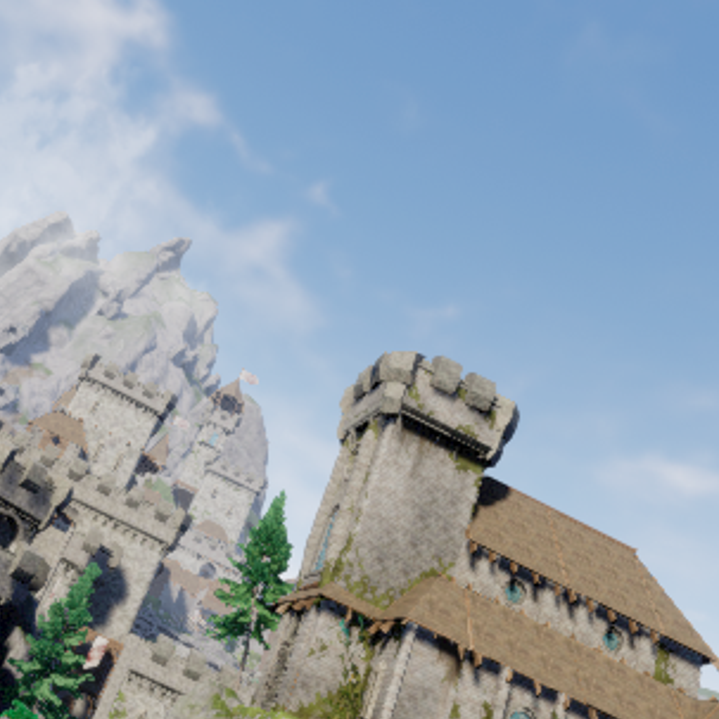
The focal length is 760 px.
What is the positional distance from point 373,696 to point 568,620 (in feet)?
42.3

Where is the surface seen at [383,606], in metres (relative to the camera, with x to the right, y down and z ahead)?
(0.89, 12.40, 38.23)

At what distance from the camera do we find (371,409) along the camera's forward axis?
144 ft

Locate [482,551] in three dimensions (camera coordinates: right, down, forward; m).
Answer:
(6.03, 10.24, 41.56)

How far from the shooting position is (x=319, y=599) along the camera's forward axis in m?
37.5

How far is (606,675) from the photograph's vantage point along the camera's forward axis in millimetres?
39614

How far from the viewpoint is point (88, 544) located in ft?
201

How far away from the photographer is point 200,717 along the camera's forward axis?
39.0 metres

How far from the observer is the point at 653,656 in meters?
43.6

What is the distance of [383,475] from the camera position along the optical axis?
40850mm

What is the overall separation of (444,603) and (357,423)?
40.3ft

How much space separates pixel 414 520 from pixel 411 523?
0.63ft

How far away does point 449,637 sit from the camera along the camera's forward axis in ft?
116

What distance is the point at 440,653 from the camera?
116 feet

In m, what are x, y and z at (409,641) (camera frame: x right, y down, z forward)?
(1.96, 12.82, 34.72)

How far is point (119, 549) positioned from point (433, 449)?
3549 cm
